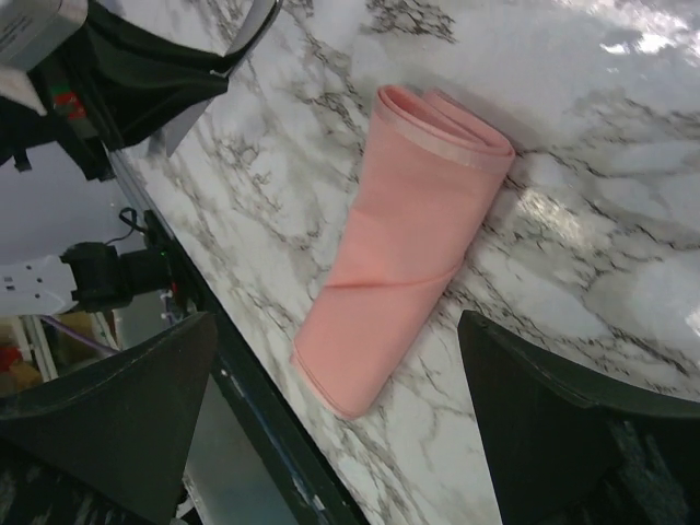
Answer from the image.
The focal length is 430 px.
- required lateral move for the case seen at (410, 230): Right.
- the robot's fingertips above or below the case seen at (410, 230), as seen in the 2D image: Below.
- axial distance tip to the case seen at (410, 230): 9 cm.
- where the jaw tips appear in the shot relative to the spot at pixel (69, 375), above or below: Above.
